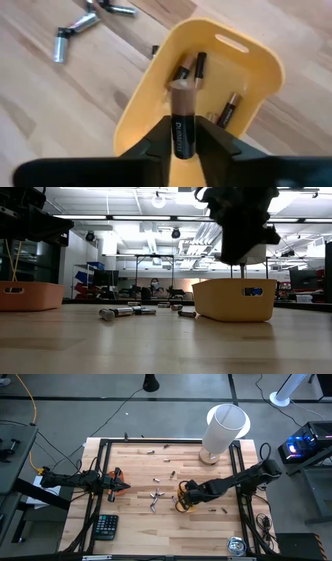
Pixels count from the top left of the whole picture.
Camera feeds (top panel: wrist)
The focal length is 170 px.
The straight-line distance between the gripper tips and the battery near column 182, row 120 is 0.024 m.
